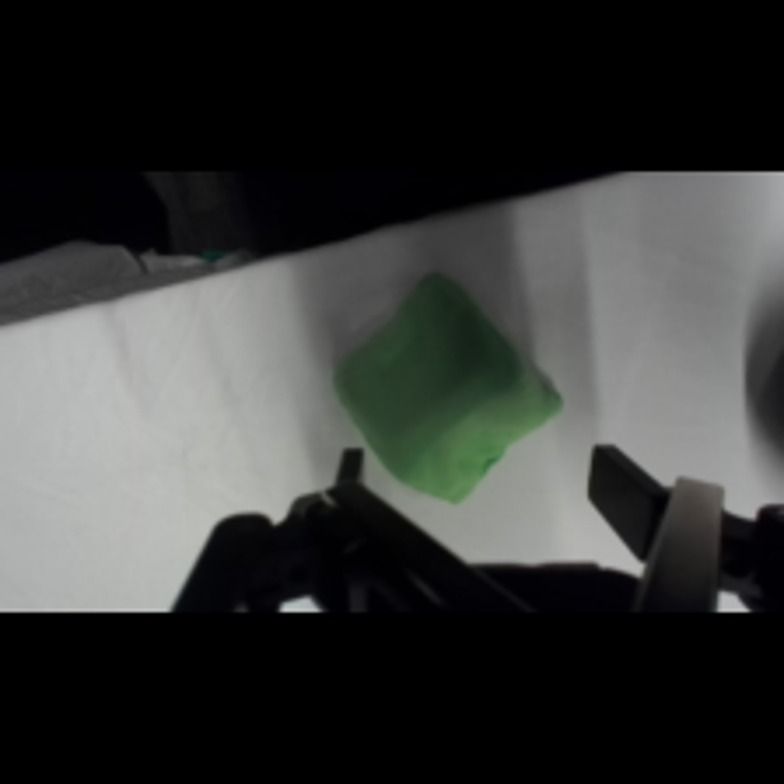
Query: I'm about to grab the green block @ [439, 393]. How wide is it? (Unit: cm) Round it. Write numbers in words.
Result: eight centimetres
